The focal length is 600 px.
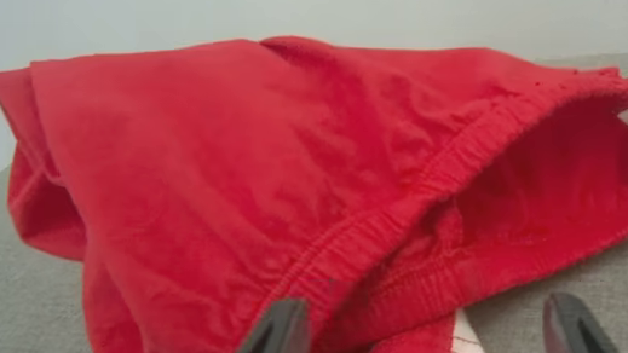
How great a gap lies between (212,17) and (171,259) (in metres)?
0.561

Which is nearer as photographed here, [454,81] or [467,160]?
[467,160]

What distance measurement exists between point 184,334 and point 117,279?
0.084ft

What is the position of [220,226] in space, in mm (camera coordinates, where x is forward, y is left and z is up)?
(175, 25, -14)

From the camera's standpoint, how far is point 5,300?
1.106 feet

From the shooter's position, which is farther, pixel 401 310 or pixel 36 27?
pixel 36 27

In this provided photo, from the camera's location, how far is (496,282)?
0.582ft

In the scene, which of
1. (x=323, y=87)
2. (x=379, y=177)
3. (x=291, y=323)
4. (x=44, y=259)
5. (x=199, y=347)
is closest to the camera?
(x=291, y=323)

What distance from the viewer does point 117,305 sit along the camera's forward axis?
18.7 centimetres

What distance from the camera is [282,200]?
17.9 centimetres

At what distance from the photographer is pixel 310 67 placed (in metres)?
0.220

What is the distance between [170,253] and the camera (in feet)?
0.580

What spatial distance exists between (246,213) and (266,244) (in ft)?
0.039

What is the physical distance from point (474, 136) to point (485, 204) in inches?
0.99

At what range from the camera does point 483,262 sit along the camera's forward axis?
18.1 centimetres

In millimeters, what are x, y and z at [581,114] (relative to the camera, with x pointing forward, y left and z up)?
(198, -92, 23)

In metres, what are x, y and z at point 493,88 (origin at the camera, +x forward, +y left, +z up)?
(0.199, -0.060, 0.030)

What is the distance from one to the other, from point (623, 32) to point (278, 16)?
34.3 cm

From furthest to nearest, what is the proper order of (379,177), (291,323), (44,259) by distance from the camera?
(44,259), (379,177), (291,323)

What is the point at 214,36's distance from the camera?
70.9cm

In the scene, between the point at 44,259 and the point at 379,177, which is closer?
the point at 379,177

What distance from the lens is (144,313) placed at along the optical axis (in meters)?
0.169

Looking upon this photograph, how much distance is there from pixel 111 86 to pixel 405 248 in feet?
0.366
